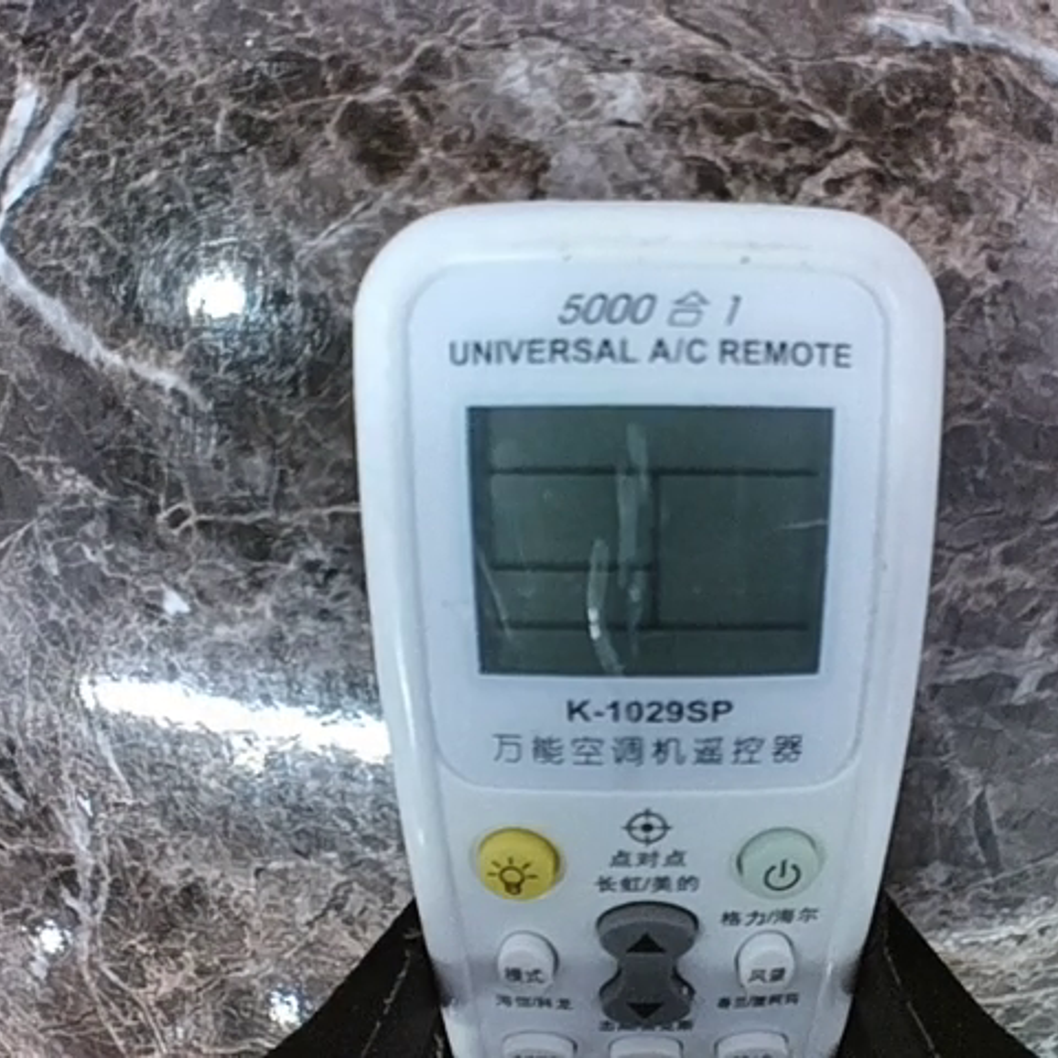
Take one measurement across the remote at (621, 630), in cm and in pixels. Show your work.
Physical span ≈ 4.9 cm
Edges: (373, 630), (920, 630)
Apparent span = 920 − 373 = 547 px
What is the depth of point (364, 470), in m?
0.061
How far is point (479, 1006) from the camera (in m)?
0.076
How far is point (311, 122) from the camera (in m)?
0.071
